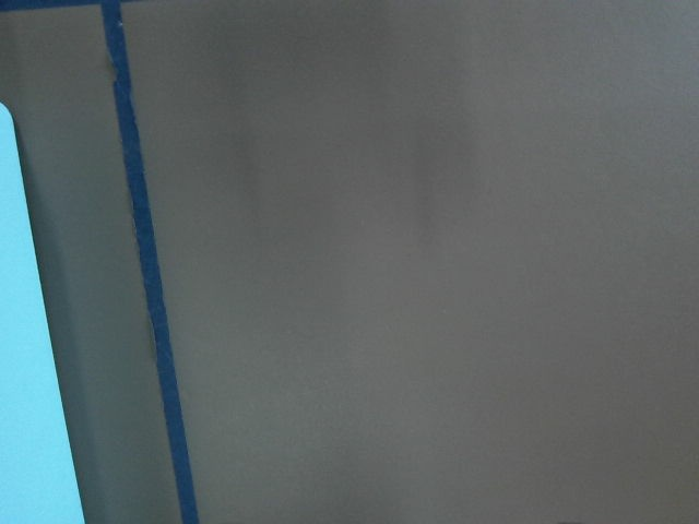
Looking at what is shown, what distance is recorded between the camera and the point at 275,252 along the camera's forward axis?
300 mm

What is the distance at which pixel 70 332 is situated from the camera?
29.3 centimetres

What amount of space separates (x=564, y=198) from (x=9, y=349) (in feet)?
1.03

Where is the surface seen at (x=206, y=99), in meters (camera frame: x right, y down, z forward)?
(-0.081, -0.091, 0.285)

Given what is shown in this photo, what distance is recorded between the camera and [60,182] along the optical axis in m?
0.28

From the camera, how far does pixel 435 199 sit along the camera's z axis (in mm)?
306

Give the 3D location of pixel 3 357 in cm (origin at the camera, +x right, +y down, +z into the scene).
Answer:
(-15.8, 4.4, 23.0)

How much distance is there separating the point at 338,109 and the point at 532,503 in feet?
0.94

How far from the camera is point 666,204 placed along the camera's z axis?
0.32 m

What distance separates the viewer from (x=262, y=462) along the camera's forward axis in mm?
315

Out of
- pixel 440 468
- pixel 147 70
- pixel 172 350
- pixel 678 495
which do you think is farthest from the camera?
pixel 678 495

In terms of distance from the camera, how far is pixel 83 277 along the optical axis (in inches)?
11.40

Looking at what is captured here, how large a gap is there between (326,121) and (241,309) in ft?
0.40

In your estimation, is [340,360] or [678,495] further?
[678,495]

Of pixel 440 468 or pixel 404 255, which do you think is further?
pixel 440 468

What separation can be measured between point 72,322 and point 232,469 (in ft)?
0.43

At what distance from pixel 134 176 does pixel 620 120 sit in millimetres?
293

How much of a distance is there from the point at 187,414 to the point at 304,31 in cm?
23.6

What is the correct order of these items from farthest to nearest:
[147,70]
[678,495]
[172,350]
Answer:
[678,495]
[172,350]
[147,70]

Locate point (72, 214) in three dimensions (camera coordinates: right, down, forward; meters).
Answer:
(-0.157, -0.026, 0.285)

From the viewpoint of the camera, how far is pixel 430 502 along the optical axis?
13.04 inches

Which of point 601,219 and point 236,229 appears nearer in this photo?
point 236,229

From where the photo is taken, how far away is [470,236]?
0.31 meters
